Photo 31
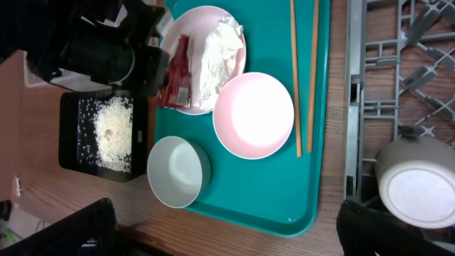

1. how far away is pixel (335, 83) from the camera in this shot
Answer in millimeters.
313 mm
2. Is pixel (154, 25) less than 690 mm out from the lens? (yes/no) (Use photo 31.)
yes
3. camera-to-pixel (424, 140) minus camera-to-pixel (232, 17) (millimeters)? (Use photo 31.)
-126 mm
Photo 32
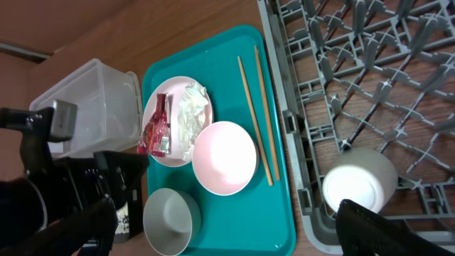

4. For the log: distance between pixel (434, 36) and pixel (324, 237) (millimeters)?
288 mm
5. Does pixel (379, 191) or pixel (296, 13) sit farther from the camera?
pixel (296, 13)
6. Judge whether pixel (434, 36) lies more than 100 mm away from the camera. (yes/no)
yes
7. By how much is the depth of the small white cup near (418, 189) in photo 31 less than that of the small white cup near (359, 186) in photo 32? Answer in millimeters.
39 mm
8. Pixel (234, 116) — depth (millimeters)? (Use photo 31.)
368 mm
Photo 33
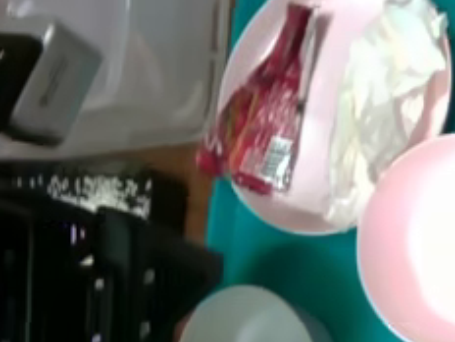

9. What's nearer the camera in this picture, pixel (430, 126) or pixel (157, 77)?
pixel (430, 126)
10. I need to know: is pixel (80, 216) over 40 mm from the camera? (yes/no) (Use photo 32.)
yes
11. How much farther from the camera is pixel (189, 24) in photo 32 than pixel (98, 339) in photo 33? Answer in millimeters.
269 mm
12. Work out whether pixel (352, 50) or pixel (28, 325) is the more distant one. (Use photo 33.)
pixel (352, 50)
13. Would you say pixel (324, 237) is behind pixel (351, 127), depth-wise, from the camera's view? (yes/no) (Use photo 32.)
no
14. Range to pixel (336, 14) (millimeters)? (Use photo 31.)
311 mm
